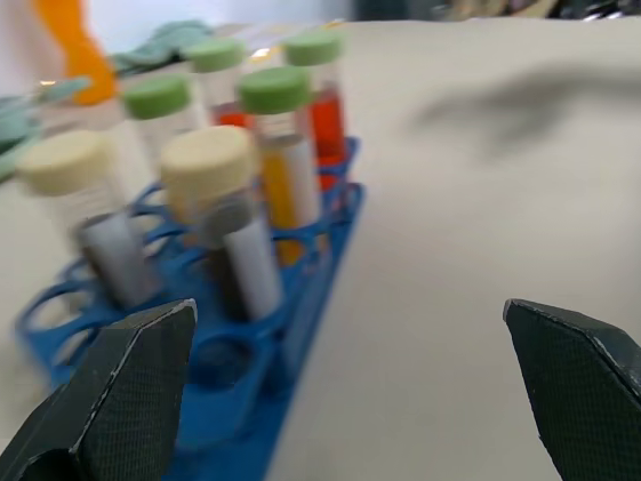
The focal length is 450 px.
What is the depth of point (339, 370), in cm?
21.3
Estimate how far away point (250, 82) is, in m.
0.196
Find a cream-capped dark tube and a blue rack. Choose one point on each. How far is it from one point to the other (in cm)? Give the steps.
Cream-capped dark tube: at (67, 170), depth ≈ 16.5 cm
Blue rack: at (224, 465), depth ≈ 17.9 cm
Gap across the image ≈ 12.8 cm
Depth gap = 17.9 - 16.5 = 1.4 cm
Straight-line distance = √(gap across the image² + depth gap²) = √(12.8² + 1.4²) = 12.9 cm
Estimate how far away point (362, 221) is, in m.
0.306
